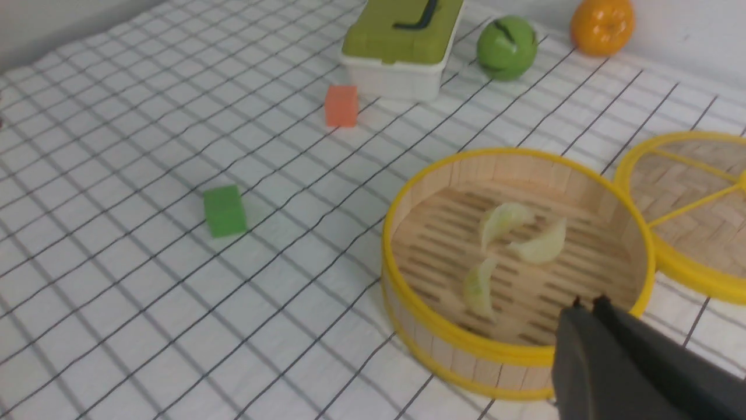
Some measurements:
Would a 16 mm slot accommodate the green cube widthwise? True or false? false
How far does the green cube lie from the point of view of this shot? 518 mm
